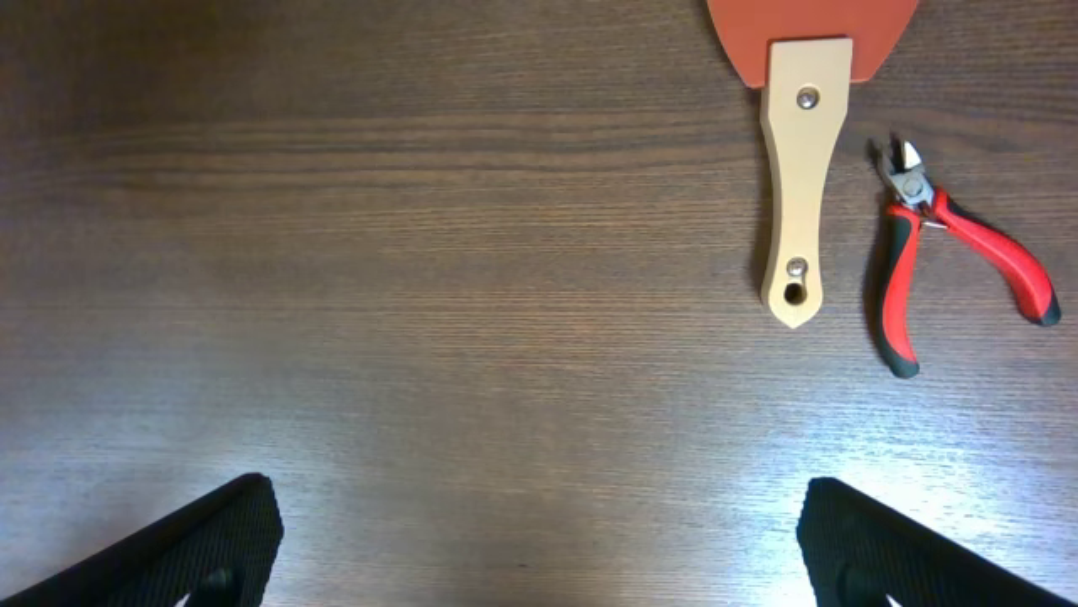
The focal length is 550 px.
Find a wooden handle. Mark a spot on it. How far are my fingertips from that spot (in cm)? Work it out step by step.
Where the fingertips would meet: at (532, 502), depth ≈ 9.5 cm
Wooden handle: at (805, 91), depth ≈ 24.6 cm
Forward = object depth - fingertip depth = 24.6 - 9.5 = 15.1 cm
Right of the fingertips ≈ 12.3 cm
Down from the fingertips ≈ -13.0 cm
Distance = sqrt(forward^2 + right^2 + down^2) = sqrt(15.1^2 + 12.3^2 + (-13.0)^2) = 23.4 cm
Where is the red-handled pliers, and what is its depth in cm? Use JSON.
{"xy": [922, 201], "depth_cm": 25.2}
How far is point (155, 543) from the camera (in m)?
0.07
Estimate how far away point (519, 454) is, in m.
0.31
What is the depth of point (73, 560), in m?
0.38
